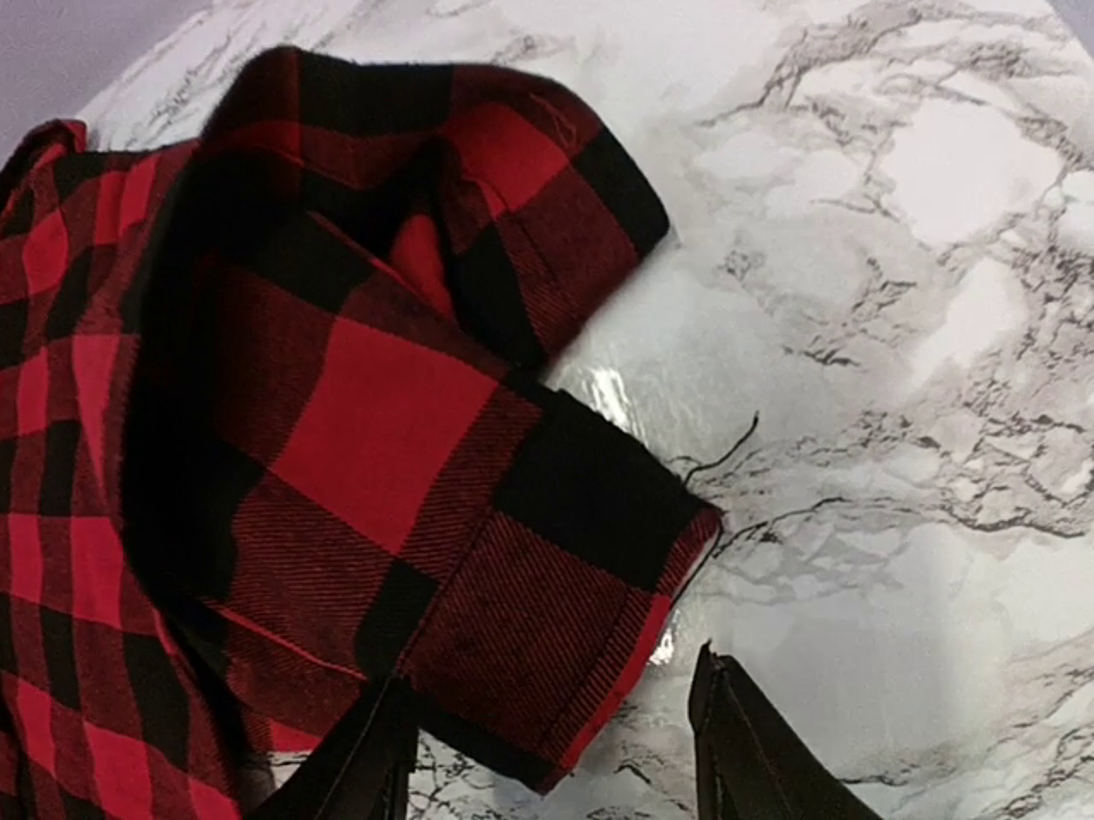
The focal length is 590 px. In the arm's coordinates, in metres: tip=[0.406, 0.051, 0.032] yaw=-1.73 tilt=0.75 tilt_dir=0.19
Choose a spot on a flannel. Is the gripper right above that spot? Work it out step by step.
Flannel: pixel (298, 479)
Going straight down, the gripper lands at: (552, 693)
Gap right in the image: about -0.049 m
Gap up in the image: about 0.041 m
Image right, in the arm's axes = (cos(yaw), sin(yaw)) = (cos(-1.73), sin(-1.73)) = (-0.159, -0.987)
Image up, in the arm's axes = (-sin(yaw), cos(yaw)) = (0.987, -0.159)
Move = gap right * image right + gap up * image up = -0.049 * (-0.159, -0.987) + 0.041 * (0.987, -0.159) = (0.048, 0.042) m
New position = tip + move = (0.406, 0.051) + (0.048, 0.042) = (0.454, 0.093) m
Distance to move = sqrt(0.048^2 + 0.042^2) = 0.064 m
Lined up (within 0.02 m)? 0.064 >= 0.02, so no
